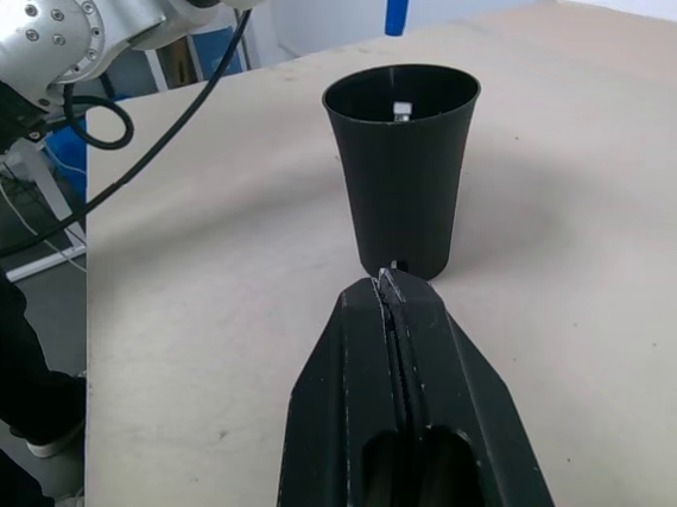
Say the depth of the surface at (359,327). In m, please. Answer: Roughly 0.072 m.
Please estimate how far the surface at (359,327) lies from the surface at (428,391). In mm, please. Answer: Estimated: 16 mm.
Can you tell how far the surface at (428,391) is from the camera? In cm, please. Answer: About 6.1 cm.
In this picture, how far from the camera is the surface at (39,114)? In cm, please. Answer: 27.8 cm.
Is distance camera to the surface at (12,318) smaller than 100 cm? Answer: Yes.
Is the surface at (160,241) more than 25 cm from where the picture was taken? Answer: Yes.
